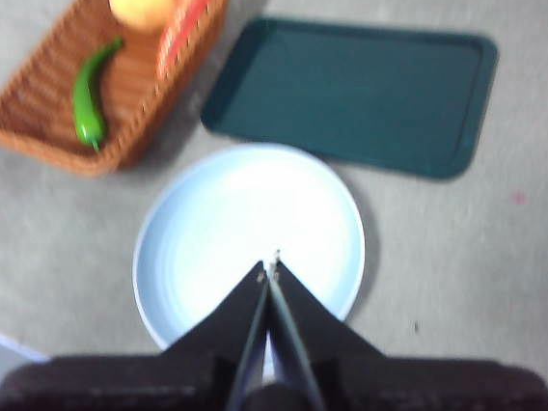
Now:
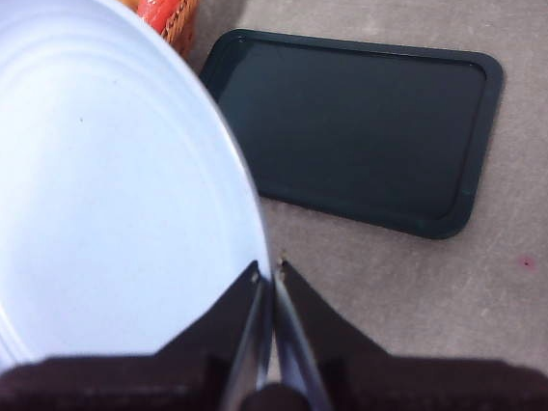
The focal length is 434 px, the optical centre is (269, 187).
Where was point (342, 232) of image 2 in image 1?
[358, 178]
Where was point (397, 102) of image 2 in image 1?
[406, 73]
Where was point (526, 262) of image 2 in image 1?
[518, 199]
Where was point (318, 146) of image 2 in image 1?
[337, 108]
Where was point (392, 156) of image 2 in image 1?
[402, 116]
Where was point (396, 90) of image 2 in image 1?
[405, 63]
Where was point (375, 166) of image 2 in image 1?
[387, 124]
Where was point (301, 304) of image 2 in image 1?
on the gripper
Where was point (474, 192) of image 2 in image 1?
[473, 142]
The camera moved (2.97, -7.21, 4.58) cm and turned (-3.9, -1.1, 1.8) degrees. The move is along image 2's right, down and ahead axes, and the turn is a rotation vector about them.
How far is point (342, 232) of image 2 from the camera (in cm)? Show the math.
Same point in image 1: (358, 178)
Lens distortion: small
Corrected for the turn = (358, 178) rotated by (3.9, 1.1, -1.8) degrees = (366, 145)
Disparity in y = 145 − 232 = -87 px
Pixels from centre = 145 − 187 = -42 px
Depth = (focal length × move down − pixels from centre × move ahead) ÷ disparity = (434 × (-7.21) − (-42) × 4.58) ÷ (-87) = (-3129.14 − (-192.36)) ÷ (-87) = -2936.78 ÷ (-87) = 33.8 cm
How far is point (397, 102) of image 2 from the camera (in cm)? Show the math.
Same point in image 1: (406, 73)
Lens distortion: small
Corrected for the turn = (406, 73) rotated by (3.9, 1.1, -1.8) degrees = (414, 35)
Disparity in y = 35 − 102 = -67 px
Pixels from centre = 35 − 187 = -152 px
Depth = (focal length × move down − pixels from centre × move ahead) ÷ disparity = (434 × (-7.21) − (-152) × 4.58) ÷ (-67) = (-3129.14 − (-696.16)) ÷ (-67) = -2432.98 ÷ (-67) = 36.3 cm
